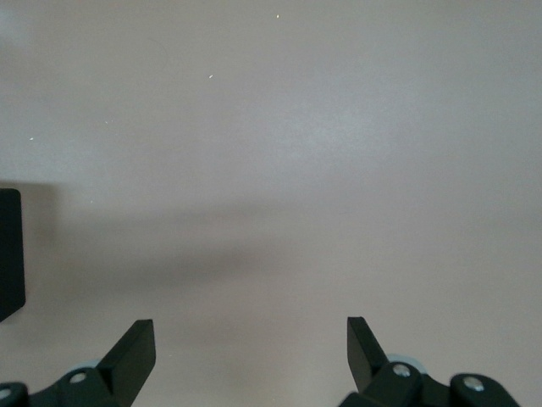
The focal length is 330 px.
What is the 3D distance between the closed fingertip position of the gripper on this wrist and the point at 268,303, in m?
0.461

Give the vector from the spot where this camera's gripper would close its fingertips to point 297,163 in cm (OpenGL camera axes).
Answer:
(5.4, 13.3, -41.2)

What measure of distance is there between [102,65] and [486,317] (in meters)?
0.827

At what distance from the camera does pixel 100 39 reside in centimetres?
55.5

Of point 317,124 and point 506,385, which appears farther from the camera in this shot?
point 506,385

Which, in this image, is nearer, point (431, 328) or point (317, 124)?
point (317, 124)

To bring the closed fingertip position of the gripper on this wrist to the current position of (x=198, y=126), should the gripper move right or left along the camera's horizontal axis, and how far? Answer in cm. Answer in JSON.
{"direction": "left", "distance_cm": 11.9}

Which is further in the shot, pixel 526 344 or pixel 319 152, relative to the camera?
pixel 526 344

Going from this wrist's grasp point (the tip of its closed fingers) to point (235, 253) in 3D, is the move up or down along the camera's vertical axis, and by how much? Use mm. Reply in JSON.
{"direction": "down", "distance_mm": 28}

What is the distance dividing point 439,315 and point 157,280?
1.728 ft

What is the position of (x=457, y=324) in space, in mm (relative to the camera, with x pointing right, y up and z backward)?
(345, -223, -607)

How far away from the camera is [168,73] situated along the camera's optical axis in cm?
56.0

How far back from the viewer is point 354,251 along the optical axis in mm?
594

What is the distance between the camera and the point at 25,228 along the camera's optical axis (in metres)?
0.595

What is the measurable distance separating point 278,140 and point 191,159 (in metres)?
0.156

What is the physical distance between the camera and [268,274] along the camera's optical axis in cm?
60.1

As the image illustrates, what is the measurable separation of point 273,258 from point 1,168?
51.6 cm

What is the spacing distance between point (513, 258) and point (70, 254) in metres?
0.812

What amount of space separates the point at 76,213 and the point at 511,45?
2.658ft

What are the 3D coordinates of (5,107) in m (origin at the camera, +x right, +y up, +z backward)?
(-0.469, 0.171, -0.570)

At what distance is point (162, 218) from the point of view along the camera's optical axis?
59.1 cm

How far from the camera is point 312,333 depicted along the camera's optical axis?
61.4 centimetres

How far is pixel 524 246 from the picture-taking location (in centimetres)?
58.7

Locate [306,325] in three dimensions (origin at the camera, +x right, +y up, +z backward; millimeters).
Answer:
(63, -225, -612)

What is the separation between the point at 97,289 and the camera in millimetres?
609
